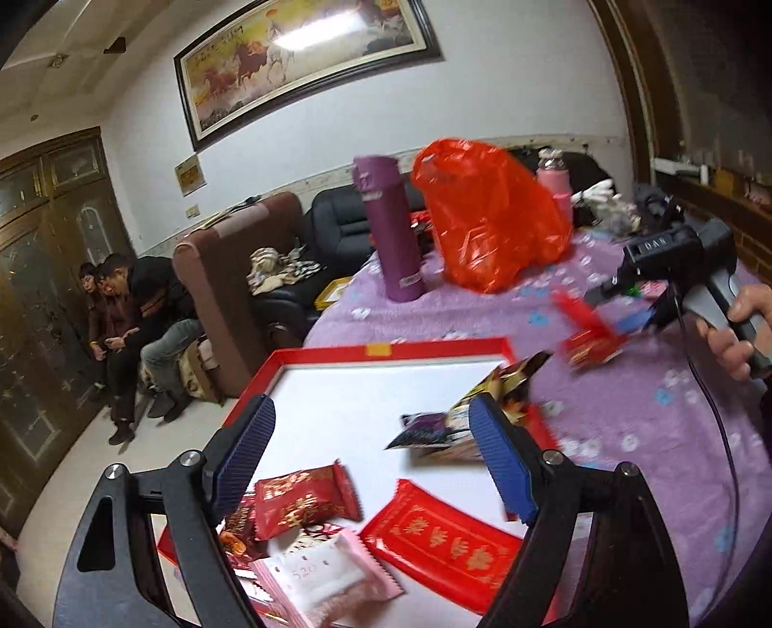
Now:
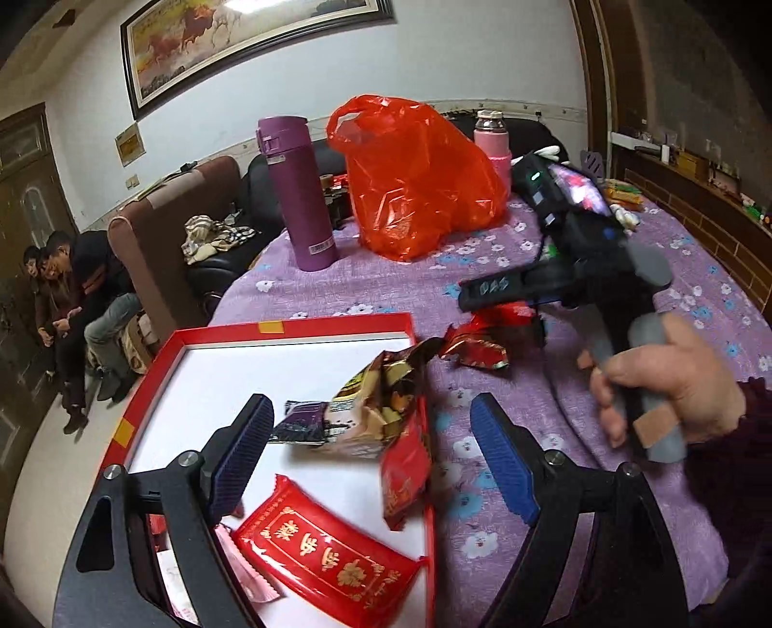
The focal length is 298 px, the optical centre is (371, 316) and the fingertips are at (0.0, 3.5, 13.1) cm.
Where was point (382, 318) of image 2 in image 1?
[482, 342]
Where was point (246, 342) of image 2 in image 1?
[350, 363]
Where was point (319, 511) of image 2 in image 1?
[445, 507]
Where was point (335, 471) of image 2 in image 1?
[453, 473]
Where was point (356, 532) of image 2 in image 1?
[482, 523]
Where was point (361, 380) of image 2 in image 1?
[484, 389]
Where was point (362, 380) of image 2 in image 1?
[485, 389]
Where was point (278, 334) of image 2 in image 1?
[384, 356]
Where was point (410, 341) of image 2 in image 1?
[509, 361]
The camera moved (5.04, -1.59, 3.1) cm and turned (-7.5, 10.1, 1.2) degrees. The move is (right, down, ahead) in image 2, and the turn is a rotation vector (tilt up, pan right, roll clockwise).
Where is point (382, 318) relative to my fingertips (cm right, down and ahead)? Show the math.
Match in image 1: (482, 342)
Lens distortion: too large to triangulate
Depth ≈ 26.6 cm
Right of the camera = (x - centre x) * depth / focal length = (382 - 371) * 26.6 / 298 = 1.0 cm
Down from the camera = (y - centre y) * depth / focal length = (318 - 316) * 26.6 / 298 = 0.2 cm
From the fingertips = (right, down, depth) - fingertips = (1.0, 0.2, 26.6) - (0.0, 3.5, 13.1) = (1.0, -3.3, 13.5) cm
Would closing now pinch that exact spot? no
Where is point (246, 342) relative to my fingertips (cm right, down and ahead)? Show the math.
Match in image 1: (350, 363)
Lens distortion: too large to triangulate
Depth ≈ 28.8 cm
Right of the camera ≈ -12.9 cm
Down from the camera ≈ 2.7 cm
From the fingertips = (right, down, depth) - fingertips = (-12.9, 2.7, 28.8) - (0.0, 3.5, 13.1) = (-12.9, -0.8, 15.7) cm
Would closing now pinch that exact spot? no
